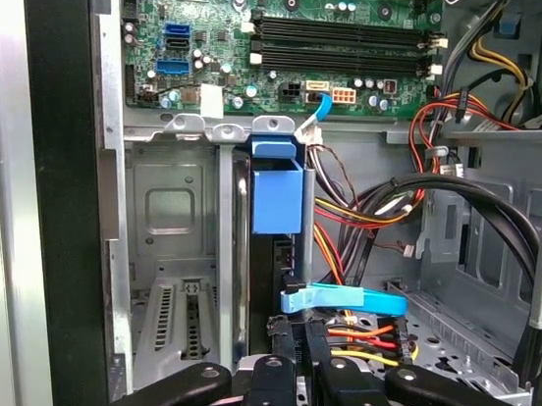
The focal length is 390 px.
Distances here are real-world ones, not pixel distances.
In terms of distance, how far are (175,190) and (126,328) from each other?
0.170 metres

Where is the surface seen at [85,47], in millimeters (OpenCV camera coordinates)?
(-59, -50, 122)

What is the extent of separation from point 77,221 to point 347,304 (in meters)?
0.110

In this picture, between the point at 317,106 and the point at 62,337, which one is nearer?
the point at 62,337

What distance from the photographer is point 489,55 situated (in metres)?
0.283

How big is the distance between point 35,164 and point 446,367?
0.239 m

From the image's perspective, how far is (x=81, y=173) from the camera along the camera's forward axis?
0.128 m

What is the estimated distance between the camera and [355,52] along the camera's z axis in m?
0.297

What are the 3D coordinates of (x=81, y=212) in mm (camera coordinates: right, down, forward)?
(-64, 3, 130)

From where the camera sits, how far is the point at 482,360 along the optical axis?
0.232 meters

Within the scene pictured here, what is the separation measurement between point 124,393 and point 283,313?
0.071m

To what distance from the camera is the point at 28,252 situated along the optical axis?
11.50 inches

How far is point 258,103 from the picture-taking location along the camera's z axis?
0.292 meters

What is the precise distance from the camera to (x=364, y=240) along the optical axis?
0.341 m

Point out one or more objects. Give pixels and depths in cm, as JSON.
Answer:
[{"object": "grey metal drive cage", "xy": [171, 222], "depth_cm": 30.8}, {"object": "green motherboard", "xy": [277, 15], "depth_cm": 28.5}]

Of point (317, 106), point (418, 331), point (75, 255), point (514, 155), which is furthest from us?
point (317, 106)

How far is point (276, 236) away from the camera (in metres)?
0.168

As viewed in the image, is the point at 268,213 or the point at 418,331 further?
the point at 418,331
